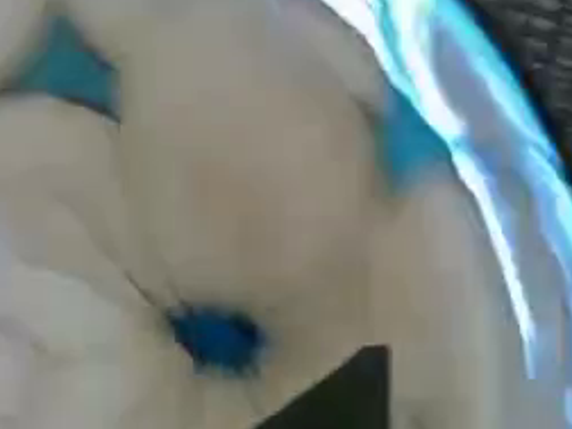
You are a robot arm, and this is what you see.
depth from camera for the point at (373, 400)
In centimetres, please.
Close to 8.7 cm.
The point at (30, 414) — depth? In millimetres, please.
Around 190 mm.
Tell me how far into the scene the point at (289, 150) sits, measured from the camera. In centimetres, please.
The point at (289, 150) sits about 17.6 cm away.
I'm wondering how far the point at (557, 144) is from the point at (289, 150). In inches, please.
~2.4 in
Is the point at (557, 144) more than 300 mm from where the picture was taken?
No.
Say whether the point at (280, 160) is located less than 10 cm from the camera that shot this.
No.
